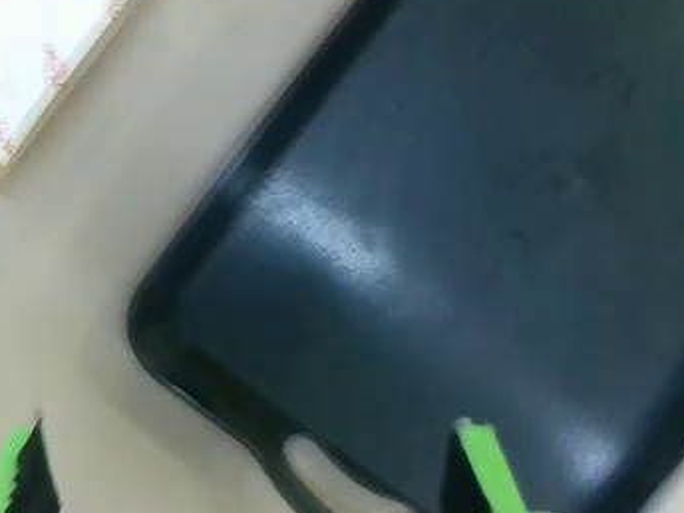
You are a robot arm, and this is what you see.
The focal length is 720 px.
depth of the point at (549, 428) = 368 millimetres.
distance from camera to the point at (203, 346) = 331 millimetres.
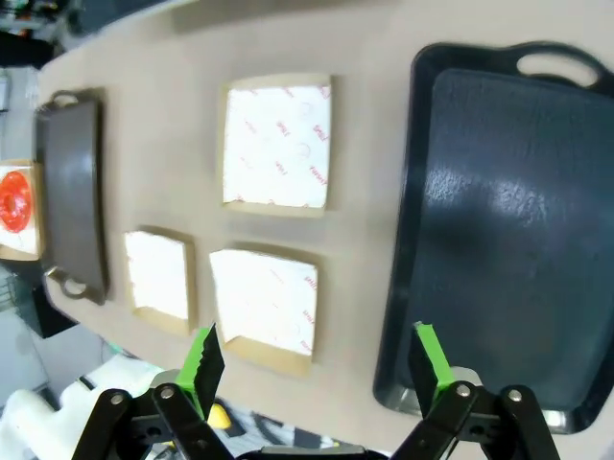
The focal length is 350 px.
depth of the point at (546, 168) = 270 millimetres.
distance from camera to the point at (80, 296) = 583 millimetres.
